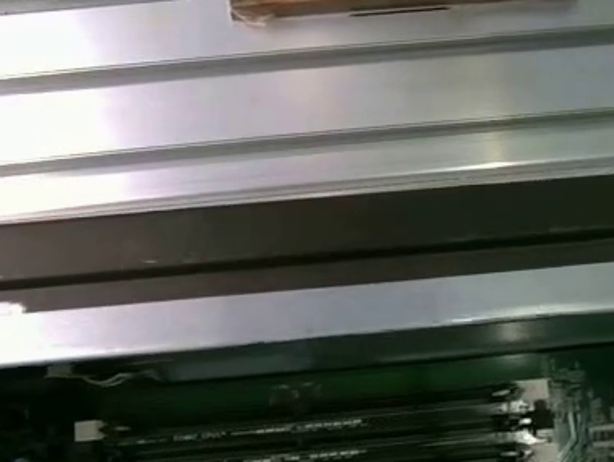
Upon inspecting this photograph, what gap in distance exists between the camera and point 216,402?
0.222m

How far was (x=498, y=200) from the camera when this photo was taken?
0.086 metres

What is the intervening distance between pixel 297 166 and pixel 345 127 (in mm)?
27

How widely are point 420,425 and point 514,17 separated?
18.8 centimetres

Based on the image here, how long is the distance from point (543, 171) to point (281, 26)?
0.130m

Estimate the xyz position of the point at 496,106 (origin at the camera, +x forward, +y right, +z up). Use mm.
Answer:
(283, 82, 53)

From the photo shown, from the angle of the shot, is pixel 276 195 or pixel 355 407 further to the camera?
pixel 276 195

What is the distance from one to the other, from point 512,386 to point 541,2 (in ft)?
0.586

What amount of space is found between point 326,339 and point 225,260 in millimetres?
17

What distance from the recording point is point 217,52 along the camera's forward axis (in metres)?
0.287

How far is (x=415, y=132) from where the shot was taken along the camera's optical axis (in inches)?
10.98

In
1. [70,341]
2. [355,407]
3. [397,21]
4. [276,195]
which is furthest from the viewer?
[397,21]

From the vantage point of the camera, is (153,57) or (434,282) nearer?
(434,282)

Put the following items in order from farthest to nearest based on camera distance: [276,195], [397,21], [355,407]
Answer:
[397,21] → [276,195] → [355,407]

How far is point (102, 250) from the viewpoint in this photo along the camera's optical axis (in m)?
0.083

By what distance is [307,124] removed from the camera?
27.8 centimetres

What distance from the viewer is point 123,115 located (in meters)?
0.277

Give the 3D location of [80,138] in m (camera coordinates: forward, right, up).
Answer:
(0.272, -0.095, 0.038)

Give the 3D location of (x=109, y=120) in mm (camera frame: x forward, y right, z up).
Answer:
(276, -83, 46)

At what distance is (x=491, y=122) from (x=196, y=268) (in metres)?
0.223

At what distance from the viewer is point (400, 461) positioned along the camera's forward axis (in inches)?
8.49

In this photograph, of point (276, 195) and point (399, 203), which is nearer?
point (399, 203)

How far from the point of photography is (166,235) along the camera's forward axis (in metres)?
0.084
